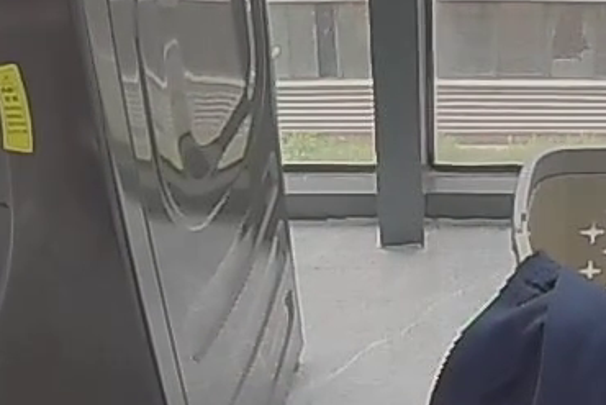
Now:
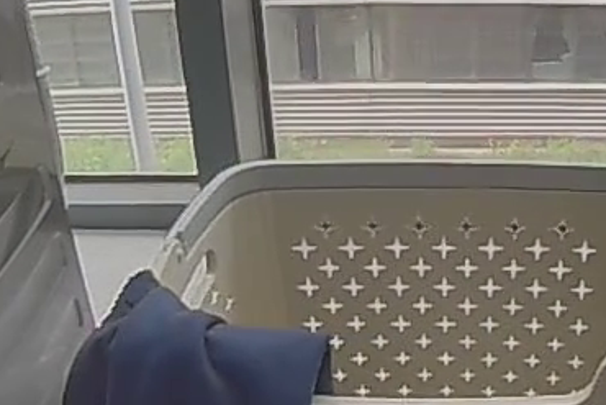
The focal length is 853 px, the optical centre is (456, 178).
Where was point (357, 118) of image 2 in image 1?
[522, 109]
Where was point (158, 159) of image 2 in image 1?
[319, 149]
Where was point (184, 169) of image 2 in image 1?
[346, 159]
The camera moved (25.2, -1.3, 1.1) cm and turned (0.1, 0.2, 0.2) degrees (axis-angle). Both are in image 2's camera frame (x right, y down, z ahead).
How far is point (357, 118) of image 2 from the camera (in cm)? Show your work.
Match in image 1: (522, 109)
Lens distortion: small
Corrected for the turn = (522, 109) rotated by (-0.1, -0.2, -0.2) degrees = (519, 110)
Parallax in x = 519 − 357 = 162 px
Pixels from centre = 519 − 456 = 63 px
Depth = (focal length × move right − pixels from centre × move ahead) / parallax = (853 × 25.2 − 63 × 1.1) / 162 = (21495.6 − 69.3) / 162 = 21426.3 / 162 = 132.3 cm
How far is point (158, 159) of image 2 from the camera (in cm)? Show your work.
Match in image 1: (319, 149)
Lens distortion: too large to triangulate
Depth by eye ≈ 130.1 cm
